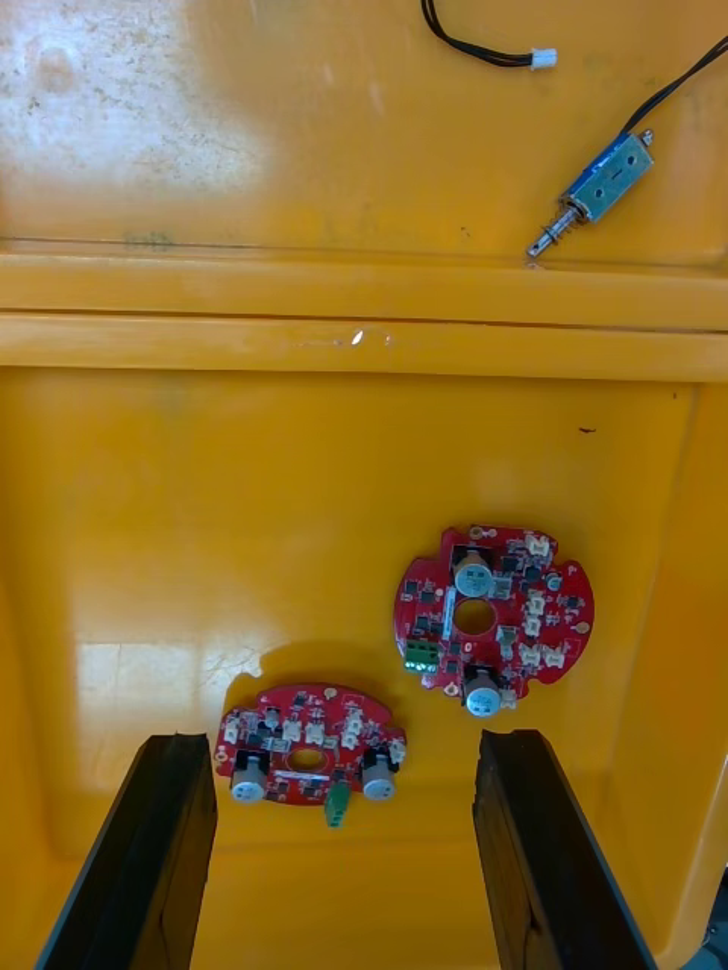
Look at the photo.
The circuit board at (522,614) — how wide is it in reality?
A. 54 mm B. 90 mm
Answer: B
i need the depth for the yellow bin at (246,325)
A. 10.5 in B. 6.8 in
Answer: B
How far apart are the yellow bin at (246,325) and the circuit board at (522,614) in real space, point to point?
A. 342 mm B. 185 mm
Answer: B
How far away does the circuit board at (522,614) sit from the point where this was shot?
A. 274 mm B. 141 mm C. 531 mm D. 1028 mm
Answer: A
